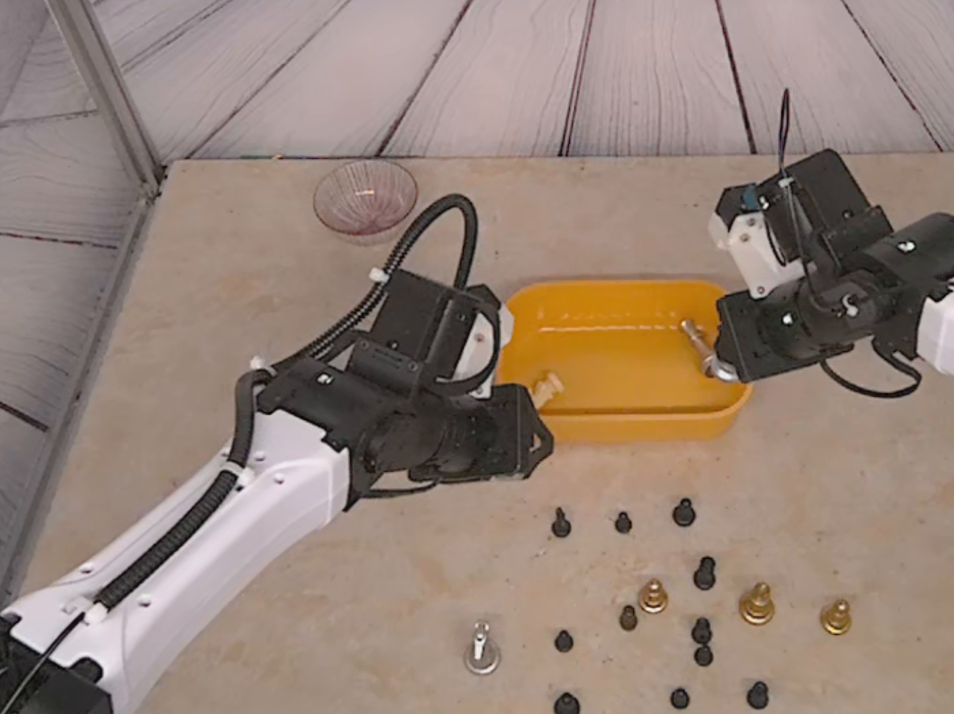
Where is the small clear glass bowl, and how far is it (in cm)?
(364, 200), 118.3 cm
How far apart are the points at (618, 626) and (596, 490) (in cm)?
13.1
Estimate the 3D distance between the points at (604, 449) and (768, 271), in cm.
30.5
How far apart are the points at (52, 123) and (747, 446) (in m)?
0.79
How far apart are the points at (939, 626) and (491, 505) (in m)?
0.41
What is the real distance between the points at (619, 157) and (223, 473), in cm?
80.9
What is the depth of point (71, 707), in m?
0.41
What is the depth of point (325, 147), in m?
1.27
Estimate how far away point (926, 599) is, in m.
0.89
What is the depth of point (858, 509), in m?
0.95
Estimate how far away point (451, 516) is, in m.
0.95
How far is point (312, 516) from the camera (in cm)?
56.3
